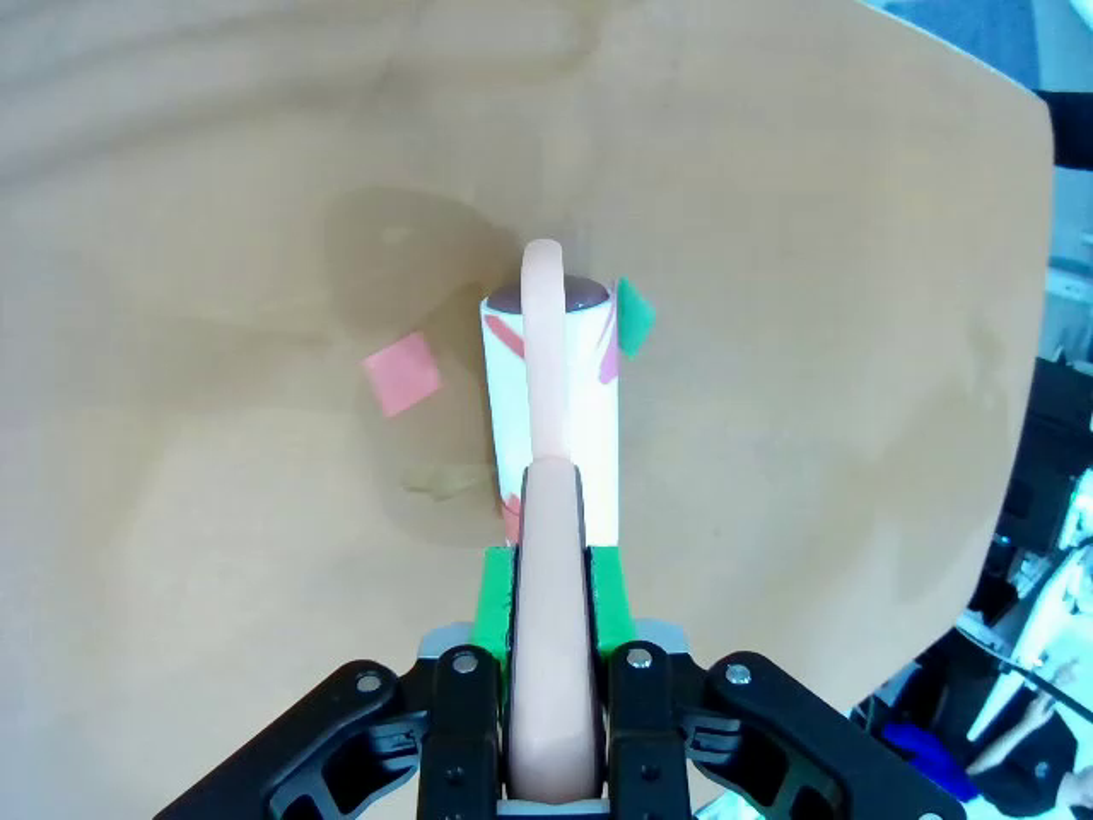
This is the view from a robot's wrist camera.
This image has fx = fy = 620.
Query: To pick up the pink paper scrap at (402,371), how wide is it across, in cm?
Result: Approximately 2.4 cm.
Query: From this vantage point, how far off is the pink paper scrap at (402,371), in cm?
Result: The camera is 21.4 cm from the pink paper scrap at (402,371).
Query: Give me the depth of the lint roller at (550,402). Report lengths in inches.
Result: It's 6.3 in away.
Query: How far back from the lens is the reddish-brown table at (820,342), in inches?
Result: The depth is 12.2 in.
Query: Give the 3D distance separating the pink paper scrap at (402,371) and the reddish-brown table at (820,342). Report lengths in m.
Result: Looks like 0.222 m.
